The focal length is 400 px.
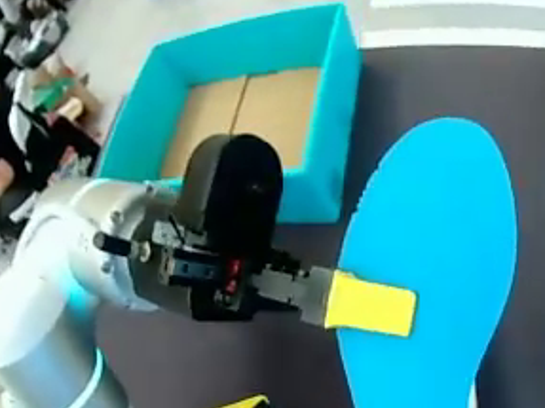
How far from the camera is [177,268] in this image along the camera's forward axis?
7.00 inches

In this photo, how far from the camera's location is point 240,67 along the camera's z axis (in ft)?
2.373

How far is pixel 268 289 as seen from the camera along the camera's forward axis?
19.7 cm

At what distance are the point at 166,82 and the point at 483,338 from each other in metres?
0.718

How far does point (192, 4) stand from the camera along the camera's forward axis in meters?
2.549

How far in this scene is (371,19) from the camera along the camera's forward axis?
5.923 feet

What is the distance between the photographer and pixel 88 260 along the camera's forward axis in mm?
264

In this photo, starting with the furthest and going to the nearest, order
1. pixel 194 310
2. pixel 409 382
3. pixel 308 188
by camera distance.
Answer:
pixel 308 188 → pixel 194 310 → pixel 409 382

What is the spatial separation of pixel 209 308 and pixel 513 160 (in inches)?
18.32

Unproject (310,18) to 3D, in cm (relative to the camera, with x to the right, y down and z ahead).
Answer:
(3.8, -28.9, 58.0)

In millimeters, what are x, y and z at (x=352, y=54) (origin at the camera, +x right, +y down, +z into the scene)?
(111, -239, 598)

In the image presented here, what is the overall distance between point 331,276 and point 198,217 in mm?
82

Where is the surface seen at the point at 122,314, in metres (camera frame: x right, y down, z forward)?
(-0.279, 0.177, 0.665)

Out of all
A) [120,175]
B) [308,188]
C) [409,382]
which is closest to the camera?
[409,382]

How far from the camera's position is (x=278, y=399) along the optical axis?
1.605 ft

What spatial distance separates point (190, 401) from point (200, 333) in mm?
105

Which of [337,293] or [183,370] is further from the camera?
[183,370]

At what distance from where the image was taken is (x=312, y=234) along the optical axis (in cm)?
56.0

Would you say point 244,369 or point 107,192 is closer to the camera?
point 107,192

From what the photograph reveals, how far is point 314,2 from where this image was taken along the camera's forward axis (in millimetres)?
2027

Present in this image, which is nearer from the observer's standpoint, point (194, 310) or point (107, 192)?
point (194, 310)

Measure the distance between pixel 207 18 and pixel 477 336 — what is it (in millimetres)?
2602

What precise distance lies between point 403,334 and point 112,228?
191mm
